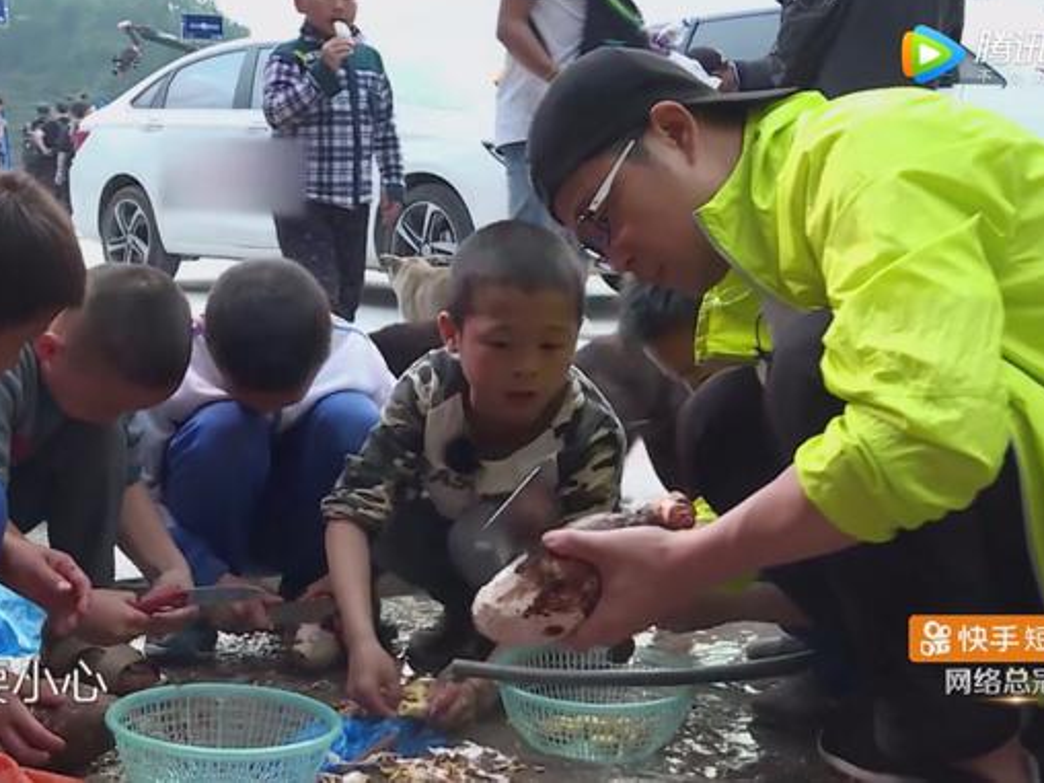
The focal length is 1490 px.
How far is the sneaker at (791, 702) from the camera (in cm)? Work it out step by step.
Opposite edges: (753, 719), (839, 686)
Physical size across the view ≈ 12.9 cm
Apparent size = sqrt((839 - 753)^2 + (719 - 686)^2) = 92 px
Distance from the camera = focal length * physical size / apparent size = 1490 * 12.9 / 92 = 208.9 cm
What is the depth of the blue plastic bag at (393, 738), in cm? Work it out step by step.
Opposite edges: (330, 753), (445, 737)
Physical size across the view ≈ 15.7 cm
Apparent size = sqrt((445 - 330)^2 + (753 - 737)^2) = 116 px
Distance from the camera = focal length * physical size / apparent size = 1490 * 15.7 / 116 = 201.7 cm
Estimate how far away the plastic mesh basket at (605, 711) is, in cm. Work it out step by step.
Opposite edges: (499, 694), (694, 699)
Physical size across the view ≈ 25.6 cm
Apparent size = sqrt((694 - 499)^2 + (699 - 694)^2) = 195 px
Distance from the camera = focal length * physical size / apparent size = 1490 * 25.6 / 195 = 195.6 cm
